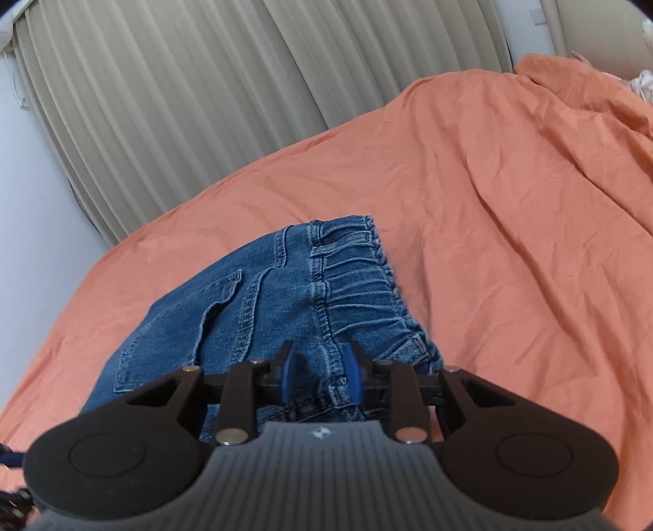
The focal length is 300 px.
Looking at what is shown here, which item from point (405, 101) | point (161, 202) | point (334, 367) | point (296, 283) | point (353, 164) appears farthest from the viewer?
point (161, 202)

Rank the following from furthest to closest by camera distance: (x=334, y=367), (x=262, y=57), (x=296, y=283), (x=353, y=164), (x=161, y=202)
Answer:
(x=161, y=202), (x=262, y=57), (x=353, y=164), (x=296, y=283), (x=334, y=367)

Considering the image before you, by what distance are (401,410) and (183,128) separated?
152.2 cm

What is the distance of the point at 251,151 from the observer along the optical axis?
130.4cm

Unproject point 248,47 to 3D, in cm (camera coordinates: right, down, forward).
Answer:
(-36.5, -103.2, 103.7)

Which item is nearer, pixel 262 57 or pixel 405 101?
pixel 405 101

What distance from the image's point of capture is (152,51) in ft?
3.13

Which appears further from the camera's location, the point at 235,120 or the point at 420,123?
the point at 235,120

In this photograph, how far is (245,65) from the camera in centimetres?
108.0

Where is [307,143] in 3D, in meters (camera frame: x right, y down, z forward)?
(-0.058, -0.347, 0.728)

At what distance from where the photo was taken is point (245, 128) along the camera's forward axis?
124.2 centimetres

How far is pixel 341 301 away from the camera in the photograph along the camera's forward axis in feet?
0.65

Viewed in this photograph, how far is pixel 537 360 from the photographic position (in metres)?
0.14

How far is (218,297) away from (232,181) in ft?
2.02

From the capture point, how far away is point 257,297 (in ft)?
0.72

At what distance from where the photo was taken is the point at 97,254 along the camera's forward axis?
4.532 ft

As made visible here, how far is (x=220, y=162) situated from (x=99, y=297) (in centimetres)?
96.6

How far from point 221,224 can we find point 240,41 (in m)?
1.10

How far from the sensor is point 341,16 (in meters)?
1.01

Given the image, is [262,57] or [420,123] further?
[262,57]

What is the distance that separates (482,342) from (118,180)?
1.72 m

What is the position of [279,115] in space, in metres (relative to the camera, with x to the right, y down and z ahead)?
(-0.229, -0.739, 1.230)

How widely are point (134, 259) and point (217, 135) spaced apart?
861 mm
